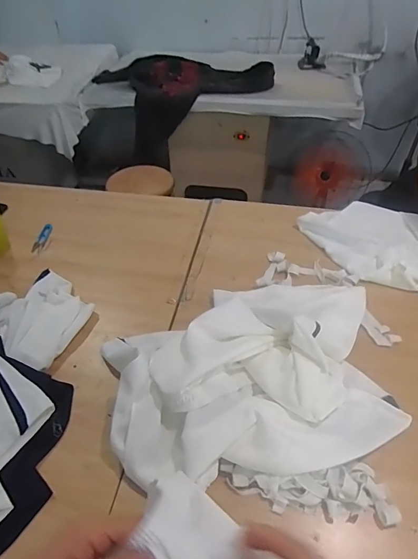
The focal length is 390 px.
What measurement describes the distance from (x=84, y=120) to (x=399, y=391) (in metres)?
1.81

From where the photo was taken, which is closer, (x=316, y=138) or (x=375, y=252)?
(x=375, y=252)

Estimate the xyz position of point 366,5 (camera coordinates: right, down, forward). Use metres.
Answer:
(0.776, -1.356, 2.072)

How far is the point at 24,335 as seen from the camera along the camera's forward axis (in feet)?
2.58

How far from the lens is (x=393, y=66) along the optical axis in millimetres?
2202

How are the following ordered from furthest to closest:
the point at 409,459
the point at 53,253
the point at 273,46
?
1. the point at 273,46
2. the point at 53,253
3. the point at 409,459

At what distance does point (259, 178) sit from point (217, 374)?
1.71m

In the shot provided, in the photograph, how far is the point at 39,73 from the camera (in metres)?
1.89

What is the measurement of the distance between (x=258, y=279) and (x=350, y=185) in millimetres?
1449

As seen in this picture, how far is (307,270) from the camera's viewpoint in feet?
3.23

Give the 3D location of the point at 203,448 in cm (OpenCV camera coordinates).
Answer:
(-0.9, 26.5, 59.8)

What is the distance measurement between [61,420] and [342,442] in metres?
0.49

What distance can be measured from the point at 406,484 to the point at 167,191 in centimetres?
131.4

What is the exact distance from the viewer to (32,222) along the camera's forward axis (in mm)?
1117

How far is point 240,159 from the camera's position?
2.13m

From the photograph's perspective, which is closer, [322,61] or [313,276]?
[313,276]

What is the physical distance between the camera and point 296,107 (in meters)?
1.85

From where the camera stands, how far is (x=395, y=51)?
7.066 ft

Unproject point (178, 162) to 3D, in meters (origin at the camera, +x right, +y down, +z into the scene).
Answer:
(-0.171, -0.640, 2.186)

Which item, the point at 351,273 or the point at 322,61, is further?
the point at 322,61

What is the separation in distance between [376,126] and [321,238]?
1.72 metres

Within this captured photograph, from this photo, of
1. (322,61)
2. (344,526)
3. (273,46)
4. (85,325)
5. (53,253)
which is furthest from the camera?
(273,46)

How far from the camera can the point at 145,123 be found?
1.95 m
